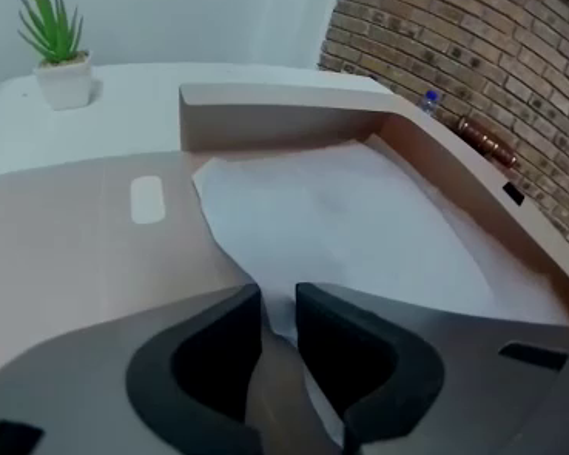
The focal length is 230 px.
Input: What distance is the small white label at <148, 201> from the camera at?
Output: Around 5.0in.
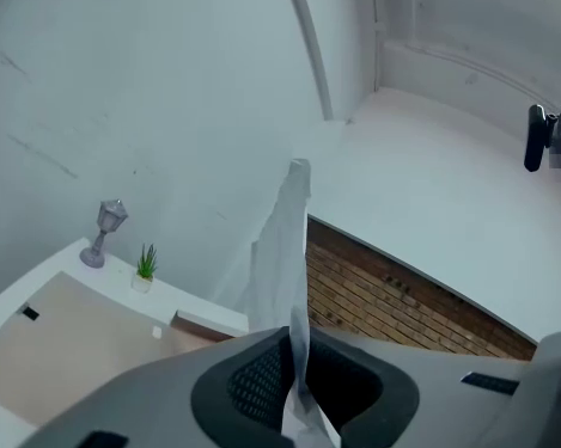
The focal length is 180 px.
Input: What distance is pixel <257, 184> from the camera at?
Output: Around 40.9in.
